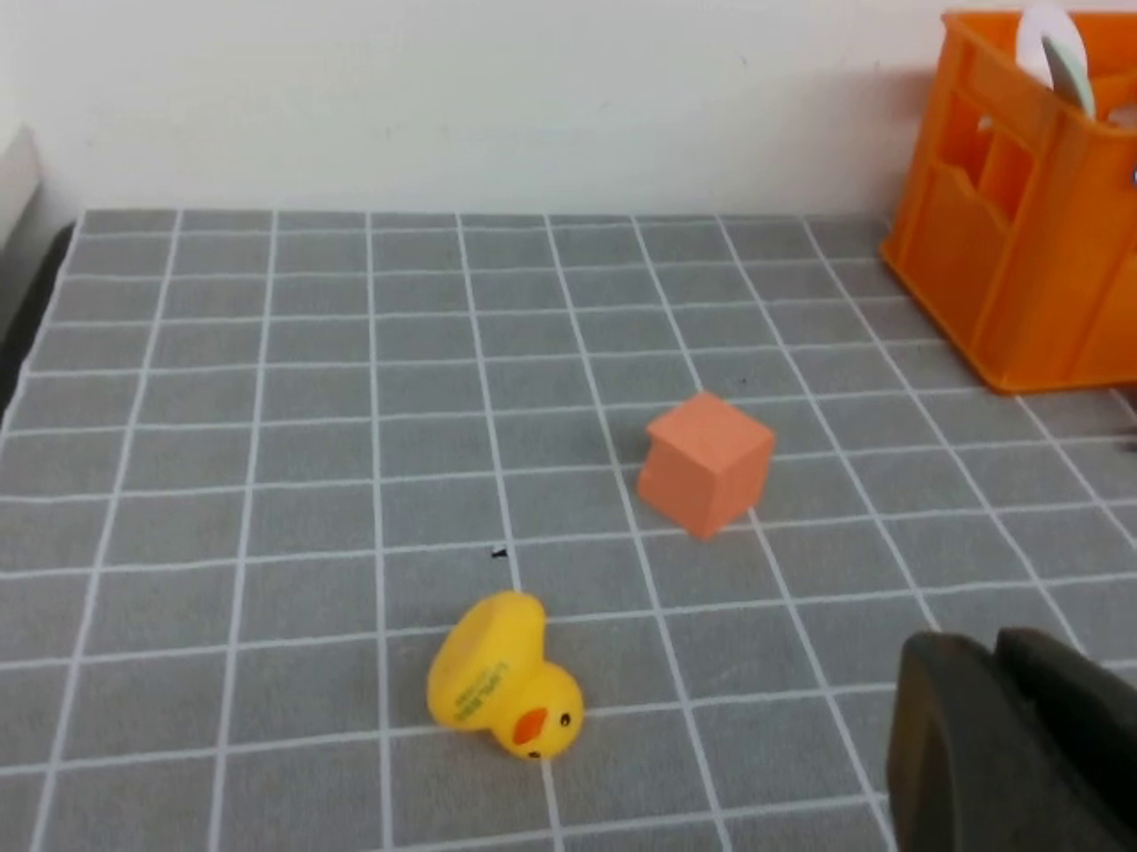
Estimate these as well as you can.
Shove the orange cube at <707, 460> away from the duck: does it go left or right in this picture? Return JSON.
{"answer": "right"}

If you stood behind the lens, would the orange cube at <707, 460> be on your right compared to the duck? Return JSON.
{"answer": "yes"}

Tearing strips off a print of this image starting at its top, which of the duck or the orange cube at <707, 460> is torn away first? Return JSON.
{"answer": "the orange cube"}

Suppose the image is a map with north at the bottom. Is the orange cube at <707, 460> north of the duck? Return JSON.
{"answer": "no"}

